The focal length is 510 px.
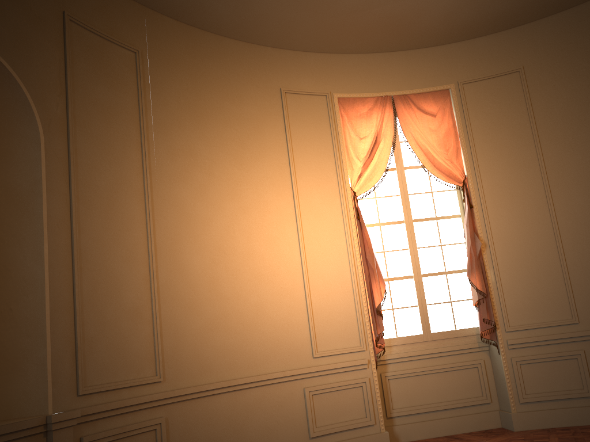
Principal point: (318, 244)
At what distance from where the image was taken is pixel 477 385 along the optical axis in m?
5.42

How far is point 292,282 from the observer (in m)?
4.98

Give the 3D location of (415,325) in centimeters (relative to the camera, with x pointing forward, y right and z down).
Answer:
(549, 104, 87)

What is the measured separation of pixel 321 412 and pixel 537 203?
309cm

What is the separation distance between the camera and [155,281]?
406 centimetres

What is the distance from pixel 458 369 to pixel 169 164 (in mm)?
3590

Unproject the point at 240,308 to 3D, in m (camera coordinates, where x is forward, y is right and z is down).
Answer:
(4.61, -0.70, 0.58)

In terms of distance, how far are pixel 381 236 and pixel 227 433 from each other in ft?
8.56

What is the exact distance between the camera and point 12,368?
3179 millimetres

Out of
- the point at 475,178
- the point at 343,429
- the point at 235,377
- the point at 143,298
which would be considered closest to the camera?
the point at 143,298

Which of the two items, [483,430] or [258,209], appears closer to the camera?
[258,209]

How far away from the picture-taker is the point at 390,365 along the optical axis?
17.7 feet

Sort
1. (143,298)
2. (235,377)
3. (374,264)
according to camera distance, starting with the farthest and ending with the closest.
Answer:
(374,264), (235,377), (143,298)

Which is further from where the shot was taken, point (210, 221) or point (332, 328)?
point (332, 328)

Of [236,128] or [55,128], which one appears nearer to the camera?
[55,128]

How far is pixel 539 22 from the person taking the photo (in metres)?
5.61

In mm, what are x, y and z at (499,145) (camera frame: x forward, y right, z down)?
(5571, 1976, -1077)

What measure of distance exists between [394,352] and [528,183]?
7.51 feet

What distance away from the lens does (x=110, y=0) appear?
170 inches

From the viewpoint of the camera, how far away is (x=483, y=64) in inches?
226

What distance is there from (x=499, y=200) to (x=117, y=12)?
4105mm

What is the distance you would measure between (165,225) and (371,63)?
311 centimetres

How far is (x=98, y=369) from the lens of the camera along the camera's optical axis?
11.5 ft
